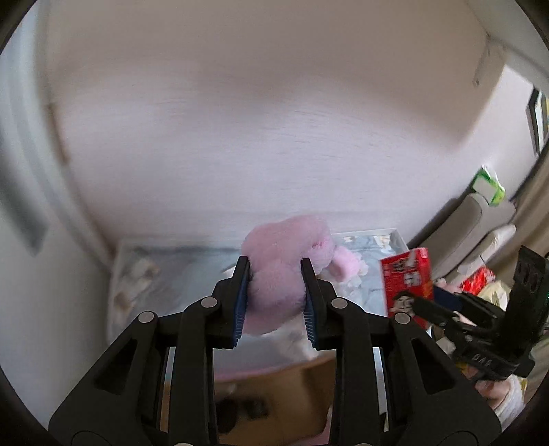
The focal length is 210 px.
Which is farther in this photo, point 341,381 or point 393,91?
point 393,91

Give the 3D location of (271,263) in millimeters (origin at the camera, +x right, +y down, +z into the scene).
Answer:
(-1, 22, 105)

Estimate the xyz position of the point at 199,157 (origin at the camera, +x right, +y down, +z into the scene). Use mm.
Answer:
(-94, -79, 252)

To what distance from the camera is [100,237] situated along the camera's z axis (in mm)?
298

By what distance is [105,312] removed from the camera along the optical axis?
0.970 ft

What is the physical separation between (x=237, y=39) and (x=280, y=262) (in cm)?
20.8

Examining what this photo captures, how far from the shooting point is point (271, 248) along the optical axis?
11.3cm

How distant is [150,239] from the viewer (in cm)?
34.9

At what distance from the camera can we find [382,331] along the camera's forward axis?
6.5cm

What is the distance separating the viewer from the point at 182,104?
0.193 m

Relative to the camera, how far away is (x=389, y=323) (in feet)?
0.220

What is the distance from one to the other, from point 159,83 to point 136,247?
303 mm

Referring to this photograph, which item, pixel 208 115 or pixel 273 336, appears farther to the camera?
pixel 273 336

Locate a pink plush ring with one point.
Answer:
(275, 274)

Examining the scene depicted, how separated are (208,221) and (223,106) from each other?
19.6cm

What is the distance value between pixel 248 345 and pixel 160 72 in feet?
1.297

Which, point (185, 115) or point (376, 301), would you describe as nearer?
point (185, 115)

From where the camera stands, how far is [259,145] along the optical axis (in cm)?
25.6
